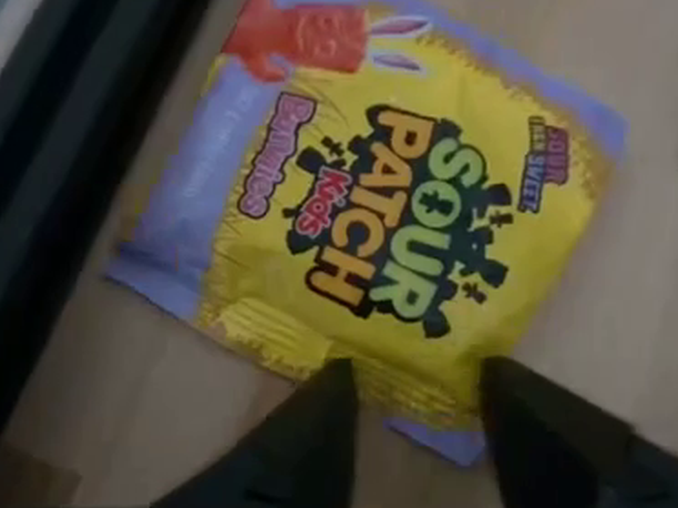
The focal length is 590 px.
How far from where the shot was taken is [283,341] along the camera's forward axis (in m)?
0.10

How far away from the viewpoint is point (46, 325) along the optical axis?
0.10 metres

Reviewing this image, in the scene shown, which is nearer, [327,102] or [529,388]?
[529,388]

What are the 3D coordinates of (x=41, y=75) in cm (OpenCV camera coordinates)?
(-5.0, -3.0, 10.3)

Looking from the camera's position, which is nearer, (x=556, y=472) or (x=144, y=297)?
(x=556, y=472)

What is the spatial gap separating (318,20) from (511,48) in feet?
0.13

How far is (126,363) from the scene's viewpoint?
10.6cm

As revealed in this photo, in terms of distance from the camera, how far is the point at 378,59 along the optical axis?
11.3 cm

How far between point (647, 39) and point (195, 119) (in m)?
0.09

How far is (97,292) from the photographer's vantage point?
10.9cm

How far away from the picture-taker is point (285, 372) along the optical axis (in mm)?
101

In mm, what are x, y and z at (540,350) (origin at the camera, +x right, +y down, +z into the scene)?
(37, 18, 107)

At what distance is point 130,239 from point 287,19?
5.1 cm

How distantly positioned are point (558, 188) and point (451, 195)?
22 millimetres

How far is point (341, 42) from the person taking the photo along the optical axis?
0.372ft

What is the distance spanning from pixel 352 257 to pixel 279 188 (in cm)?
1.7

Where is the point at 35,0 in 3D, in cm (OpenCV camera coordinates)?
(-5.3, -4.4, 10.6)

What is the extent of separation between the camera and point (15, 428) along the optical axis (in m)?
0.10

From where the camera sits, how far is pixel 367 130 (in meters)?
0.11

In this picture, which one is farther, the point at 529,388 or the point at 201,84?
the point at 201,84

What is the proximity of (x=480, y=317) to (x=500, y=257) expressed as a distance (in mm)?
12
